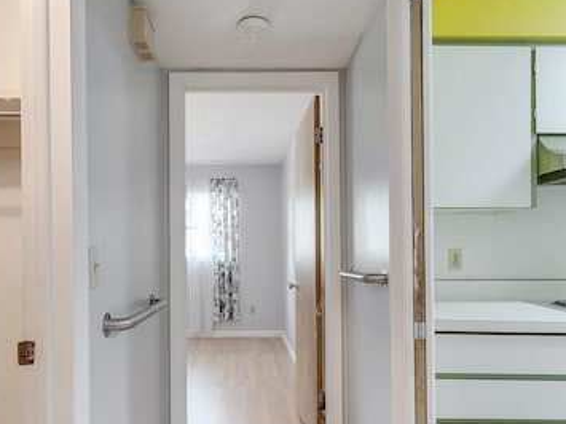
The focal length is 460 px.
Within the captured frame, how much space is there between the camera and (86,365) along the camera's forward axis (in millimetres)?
1069

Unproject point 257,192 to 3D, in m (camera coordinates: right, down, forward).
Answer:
(-0.34, -0.24, 5.96)

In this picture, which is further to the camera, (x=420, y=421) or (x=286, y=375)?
(x=286, y=375)

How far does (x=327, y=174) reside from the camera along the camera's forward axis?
7.63 ft

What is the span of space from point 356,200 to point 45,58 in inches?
54.8

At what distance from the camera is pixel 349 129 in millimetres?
2247

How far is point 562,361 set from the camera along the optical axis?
163 centimetres

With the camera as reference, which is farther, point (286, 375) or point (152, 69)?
point (286, 375)

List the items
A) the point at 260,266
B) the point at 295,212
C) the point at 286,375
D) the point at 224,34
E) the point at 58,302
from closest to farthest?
the point at 58,302
the point at 224,34
the point at 295,212
the point at 286,375
the point at 260,266

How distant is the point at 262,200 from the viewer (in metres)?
5.96

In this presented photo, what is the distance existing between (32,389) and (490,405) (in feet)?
4.83

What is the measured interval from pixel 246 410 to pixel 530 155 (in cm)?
236

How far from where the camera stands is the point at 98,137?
1.26 meters

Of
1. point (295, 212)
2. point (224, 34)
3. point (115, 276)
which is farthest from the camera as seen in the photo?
point (295, 212)

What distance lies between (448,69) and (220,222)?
4.24 metres

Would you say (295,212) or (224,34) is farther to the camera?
(295,212)

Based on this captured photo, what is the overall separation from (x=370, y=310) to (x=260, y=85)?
48.3 inches

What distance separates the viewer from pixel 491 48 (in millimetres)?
1983

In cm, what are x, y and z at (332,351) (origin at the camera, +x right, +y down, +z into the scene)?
(24, 70, 225)

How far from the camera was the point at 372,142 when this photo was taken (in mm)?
1840

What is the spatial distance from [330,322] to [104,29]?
1.61 meters

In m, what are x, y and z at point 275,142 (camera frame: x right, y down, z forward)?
(-0.09, -0.70, 4.77)

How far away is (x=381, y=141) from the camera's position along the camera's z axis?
1.71m
